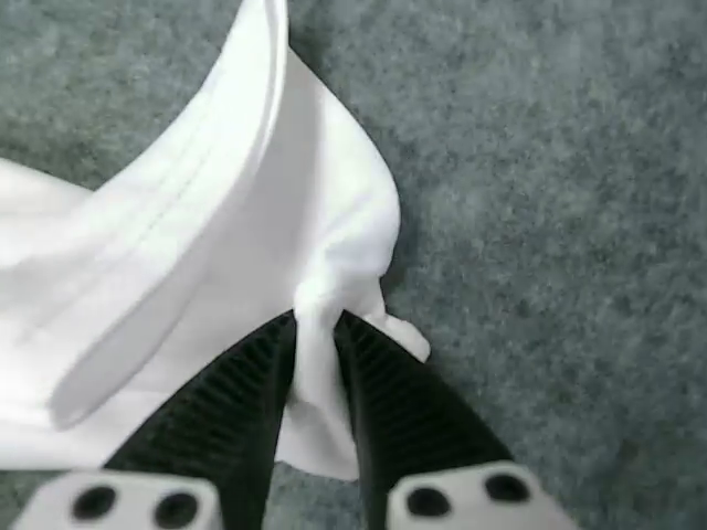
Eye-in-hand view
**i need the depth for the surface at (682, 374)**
approx. 0.13 metres

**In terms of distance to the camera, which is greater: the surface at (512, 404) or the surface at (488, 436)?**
the surface at (512, 404)

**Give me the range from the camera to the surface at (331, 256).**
approx. 0.12 metres

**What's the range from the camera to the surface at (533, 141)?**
approx. 0.13 metres

